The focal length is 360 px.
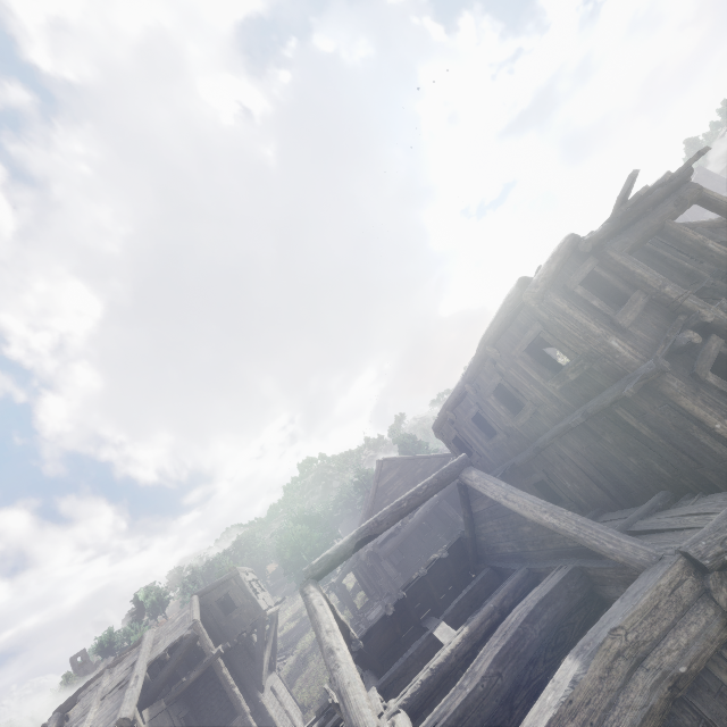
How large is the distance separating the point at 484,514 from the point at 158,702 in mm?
16940

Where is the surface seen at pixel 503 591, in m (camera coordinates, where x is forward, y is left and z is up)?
(8.38, -3.23, -5.25)

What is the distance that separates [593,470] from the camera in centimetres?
918

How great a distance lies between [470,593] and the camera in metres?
10.1

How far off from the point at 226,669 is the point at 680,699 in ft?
62.5

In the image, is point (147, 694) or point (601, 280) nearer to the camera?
point (601, 280)

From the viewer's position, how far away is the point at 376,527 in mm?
9102

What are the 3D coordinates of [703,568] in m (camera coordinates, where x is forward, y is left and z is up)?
(4.70, -4.39, -2.65)

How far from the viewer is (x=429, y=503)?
20547mm

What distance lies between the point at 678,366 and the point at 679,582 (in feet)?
13.6

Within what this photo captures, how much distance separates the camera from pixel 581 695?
4.12m

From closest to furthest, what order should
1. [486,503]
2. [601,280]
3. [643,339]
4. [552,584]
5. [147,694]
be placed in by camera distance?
[552,584]
[643,339]
[601,280]
[486,503]
[147,694]

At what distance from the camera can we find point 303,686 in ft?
84.3

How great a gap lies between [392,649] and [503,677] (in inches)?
269

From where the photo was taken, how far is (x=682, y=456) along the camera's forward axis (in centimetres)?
713

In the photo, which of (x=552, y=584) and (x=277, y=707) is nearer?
(x=552, y=584)

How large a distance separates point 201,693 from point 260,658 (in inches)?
117

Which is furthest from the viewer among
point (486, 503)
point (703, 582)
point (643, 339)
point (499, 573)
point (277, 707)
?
point (277, 707)

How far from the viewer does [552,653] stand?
620cm

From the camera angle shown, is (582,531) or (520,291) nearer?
(582,531)

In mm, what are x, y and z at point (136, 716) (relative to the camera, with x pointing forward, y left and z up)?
(13938, 8689, -13524)

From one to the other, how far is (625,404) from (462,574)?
8.27 metres

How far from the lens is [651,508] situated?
720 cm
